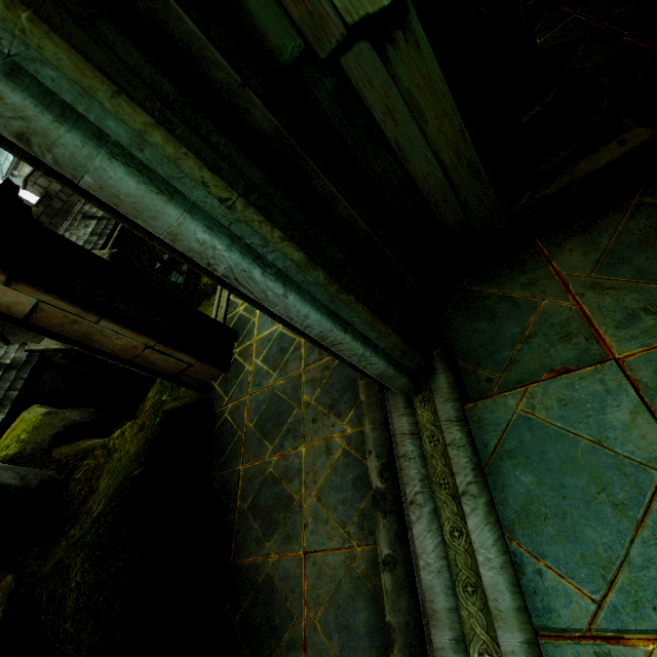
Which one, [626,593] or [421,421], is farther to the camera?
[421,421]

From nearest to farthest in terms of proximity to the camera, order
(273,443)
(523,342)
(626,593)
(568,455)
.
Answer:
(626,593)
(568,455)
(523,342)
(273,443)

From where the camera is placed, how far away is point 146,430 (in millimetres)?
4527

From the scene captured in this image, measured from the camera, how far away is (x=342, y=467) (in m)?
3.10

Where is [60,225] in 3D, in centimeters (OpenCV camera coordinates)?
(-1182, -454, 1447)

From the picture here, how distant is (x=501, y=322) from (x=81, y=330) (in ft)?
15.7

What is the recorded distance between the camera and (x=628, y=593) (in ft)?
4.40

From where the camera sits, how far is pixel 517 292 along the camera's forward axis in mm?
2277

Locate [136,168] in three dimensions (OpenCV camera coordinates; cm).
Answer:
(-61, -50, 104)

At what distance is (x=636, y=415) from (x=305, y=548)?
269 centimetres

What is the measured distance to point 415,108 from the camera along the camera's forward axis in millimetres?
1622

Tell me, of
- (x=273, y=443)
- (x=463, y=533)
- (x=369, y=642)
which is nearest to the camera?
(x=463, y=533)

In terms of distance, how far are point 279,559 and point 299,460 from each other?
88 cm

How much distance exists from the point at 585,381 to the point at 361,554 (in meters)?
2.08

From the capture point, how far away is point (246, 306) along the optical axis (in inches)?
230

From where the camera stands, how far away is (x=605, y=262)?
199cm

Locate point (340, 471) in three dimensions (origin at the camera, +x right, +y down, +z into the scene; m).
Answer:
(0.11, 1.35, 3.09)

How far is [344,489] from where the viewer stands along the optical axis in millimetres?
2982

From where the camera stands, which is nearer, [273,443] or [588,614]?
[588,614]

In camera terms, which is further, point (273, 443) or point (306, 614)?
point (273, 443)

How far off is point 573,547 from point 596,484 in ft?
1.01

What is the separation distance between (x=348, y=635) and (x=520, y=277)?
9.49ft

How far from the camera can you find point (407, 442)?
7.16 feet
